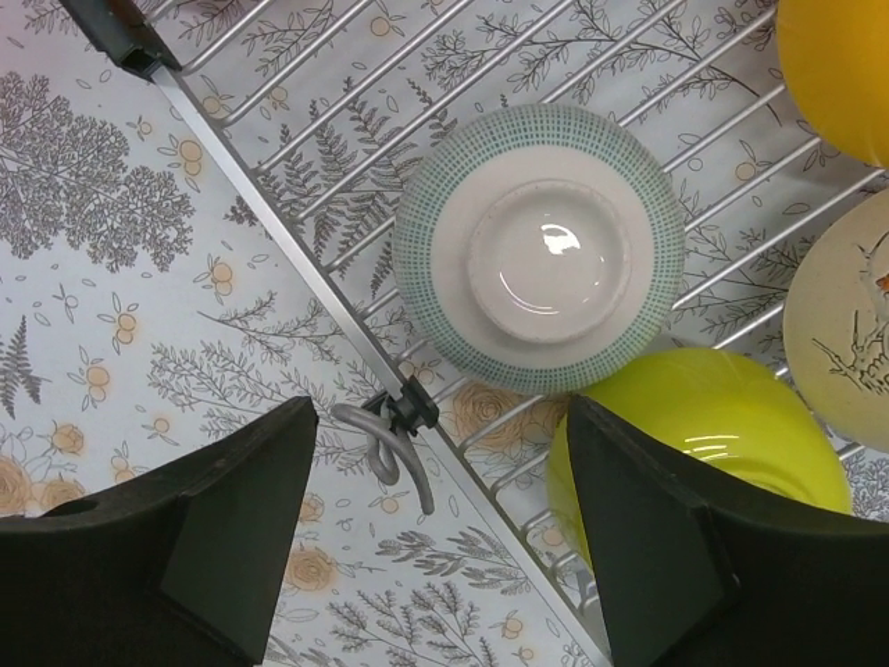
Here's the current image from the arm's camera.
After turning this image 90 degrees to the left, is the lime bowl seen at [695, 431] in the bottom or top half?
top
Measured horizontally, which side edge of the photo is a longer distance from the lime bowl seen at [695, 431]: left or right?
left
